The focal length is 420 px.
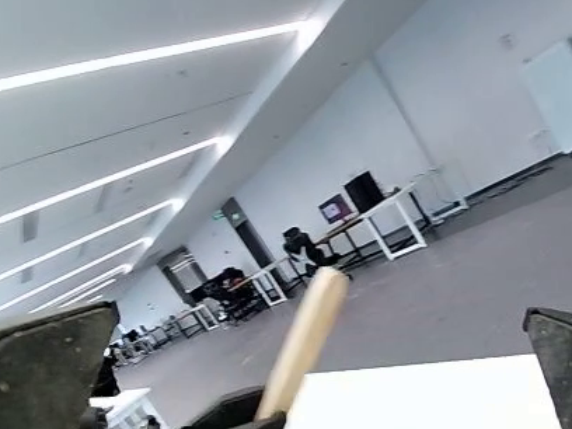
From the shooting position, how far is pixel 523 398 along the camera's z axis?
0.391 meters

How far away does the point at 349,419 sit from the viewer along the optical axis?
1.850 feet

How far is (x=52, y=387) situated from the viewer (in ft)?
0.241

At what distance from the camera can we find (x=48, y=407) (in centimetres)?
7.2

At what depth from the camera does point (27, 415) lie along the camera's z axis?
67 millimetres

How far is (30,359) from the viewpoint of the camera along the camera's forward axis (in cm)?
6.9

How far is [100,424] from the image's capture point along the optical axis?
25.7 centimetres
